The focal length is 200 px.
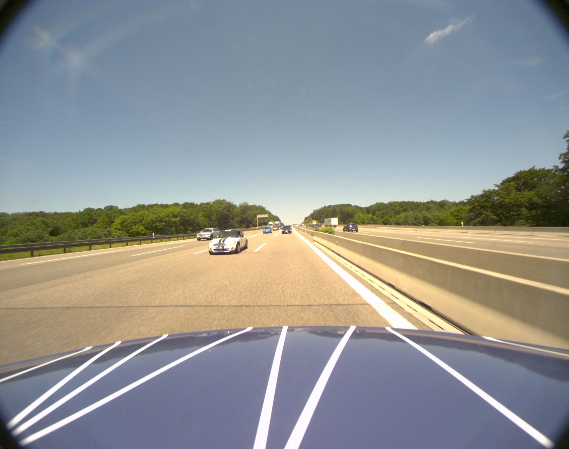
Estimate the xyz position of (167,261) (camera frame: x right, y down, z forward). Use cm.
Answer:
(-596, 176, 1009)

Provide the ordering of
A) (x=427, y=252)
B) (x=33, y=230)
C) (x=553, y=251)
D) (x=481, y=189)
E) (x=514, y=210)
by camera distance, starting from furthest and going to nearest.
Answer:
(x=33, y=230) → (x=481, y=189) → (x=514, y=210) → (x=553, y=251) → (x=427, y=252)

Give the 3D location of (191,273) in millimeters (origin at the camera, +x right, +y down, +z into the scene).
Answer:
(-3442, 1701, 7349)

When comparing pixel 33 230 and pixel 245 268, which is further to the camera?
pixel 33 230

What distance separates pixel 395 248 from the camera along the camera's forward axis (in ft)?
26.1

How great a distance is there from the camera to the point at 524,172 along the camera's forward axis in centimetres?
4904

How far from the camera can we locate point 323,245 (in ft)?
43.9

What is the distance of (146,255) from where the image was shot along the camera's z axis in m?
12.6

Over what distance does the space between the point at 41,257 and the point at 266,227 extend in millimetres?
33195

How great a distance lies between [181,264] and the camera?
914 cm

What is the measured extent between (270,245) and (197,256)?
610 cm

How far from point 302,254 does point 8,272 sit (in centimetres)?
1294

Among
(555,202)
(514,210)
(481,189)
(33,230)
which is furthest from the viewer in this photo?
(33,230)

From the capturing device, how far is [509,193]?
1804 inches

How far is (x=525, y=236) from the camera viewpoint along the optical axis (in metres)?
18.4

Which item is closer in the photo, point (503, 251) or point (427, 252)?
point (427, 252)

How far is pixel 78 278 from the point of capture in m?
7.02

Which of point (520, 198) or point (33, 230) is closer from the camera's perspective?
point (520, 198)

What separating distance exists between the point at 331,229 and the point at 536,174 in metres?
63.2

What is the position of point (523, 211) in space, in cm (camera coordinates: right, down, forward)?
(5387, -336, 4516)

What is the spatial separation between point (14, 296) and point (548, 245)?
79.2ft

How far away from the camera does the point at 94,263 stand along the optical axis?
1013 centimetres

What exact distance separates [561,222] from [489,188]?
1347 centimetres
